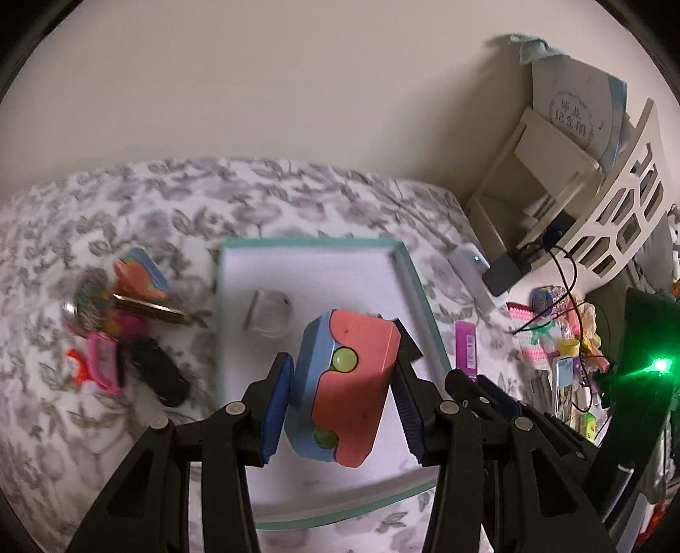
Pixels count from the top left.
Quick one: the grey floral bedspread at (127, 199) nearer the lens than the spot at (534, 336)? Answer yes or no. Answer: Yes
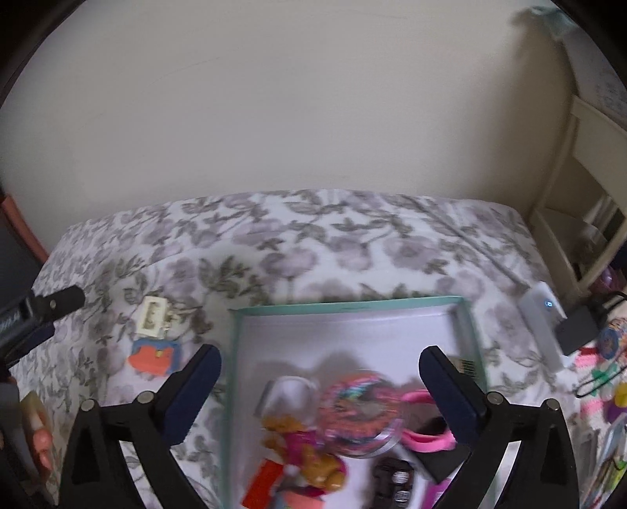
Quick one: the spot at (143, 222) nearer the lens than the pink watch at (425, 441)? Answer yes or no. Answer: No
